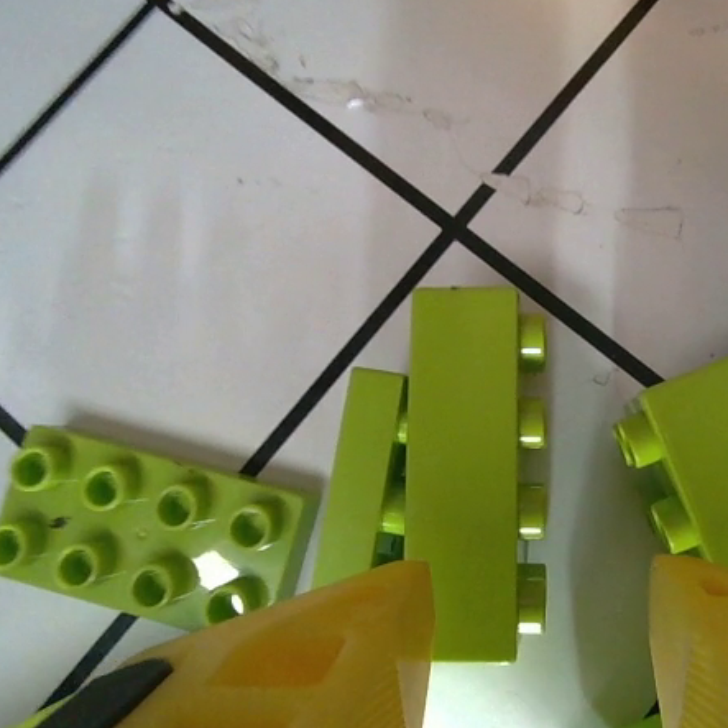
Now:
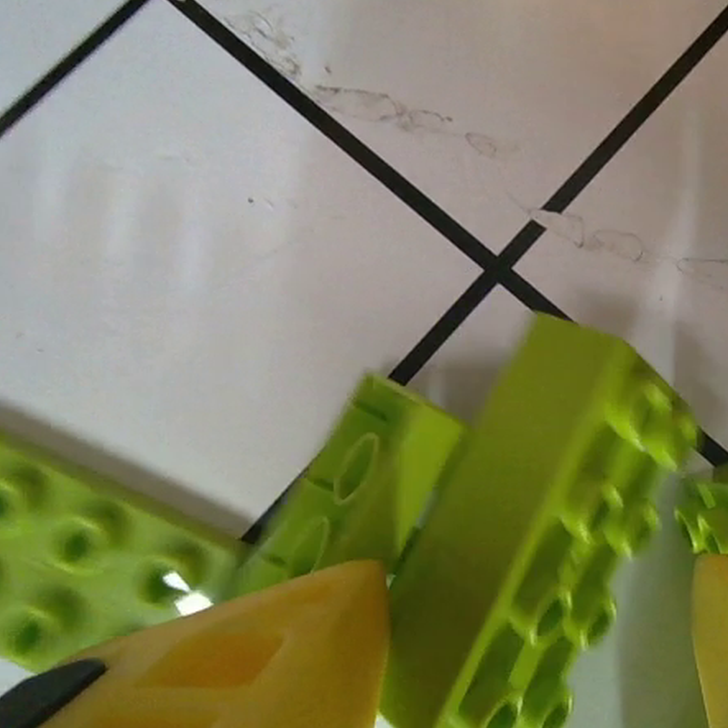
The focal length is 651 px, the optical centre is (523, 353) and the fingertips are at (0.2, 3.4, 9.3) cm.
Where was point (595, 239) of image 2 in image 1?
[540, 196]
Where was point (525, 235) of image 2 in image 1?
[477, 197]
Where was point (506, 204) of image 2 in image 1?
[461, 171]
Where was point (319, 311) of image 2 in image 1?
[301, 274]
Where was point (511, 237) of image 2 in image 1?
[466, 199]
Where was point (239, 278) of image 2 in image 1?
[232, 250]
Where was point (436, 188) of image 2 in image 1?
[398, 160]
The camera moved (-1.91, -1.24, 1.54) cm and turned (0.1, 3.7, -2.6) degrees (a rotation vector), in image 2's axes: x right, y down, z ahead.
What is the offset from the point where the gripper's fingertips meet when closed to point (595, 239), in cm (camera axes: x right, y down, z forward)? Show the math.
Same point in image 1: (540, 196)
Lens distortion: small
Without the rotation = (540, 196) rotated by (-0.1, -3.7, 2.6) degrees = (505, 197)
Parallax in x = 505 - 595 = -90 px
Pixels from centre = 505 - 523 = -18 px
Depth = (focal length * move right - pixels from centre * move ahead) / parallax = (651 * (-1.91) - (-18) * 1.54) / (-90) = (-1243.41 - (-27.72)) / (-90) = -1215.69 / (-90) = 13.5 cm
Right of the camera = (x - centre x) * depth / focal length = (595 - 523) * 13.5 / 651 = 1.5 cm
Down from the camera = (y - centre y) * depth / focal length = (239 - 353) * 13.5 / 651 = -2.4 cm
From the fingertips = (right, down, depth) - fingertips = (1.5, -2.4, 13.5) - (0.2, 3.4, 9.3) = (1.3, -5.8, 4.2) cm
Between the fingers? no
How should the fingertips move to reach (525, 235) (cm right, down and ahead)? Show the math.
Same point in image 1: (477, 197)
Lens distortion: small
Without the rotation = (477, 197) rotated by (-0.1, -3.7, 2.6) degrees = (442, 194)
Parallax in x = 442 - 525 = -83 px
Pixels from centre = 442 - 523 = -81 px
Depth = (focal length * move right - pixels from centre * move ahead) / parallax = (651 * (-1.91) - (-81) * 1.54) / (-83) = (-1243.41 - (-124.74)) / (-83) = -1118.67 / (-83) = 13.5 cm
Right of the camera = (x - centre x) * depth / focal length = (525 - 523) * 13.5 / 651 = 0.0 cm
Down from the camera = (y - centre y) * depth / focal length = (235 - 353) * 13.5 / 651 = -2.4 cm
From the fingertips = (right, down, depth) - fingertips = (0.0, -2.4, 13.5) - (0.2, 3.4, 9.3) = (-0.2, -5.8, 4.2) cm
Between the fingers? no
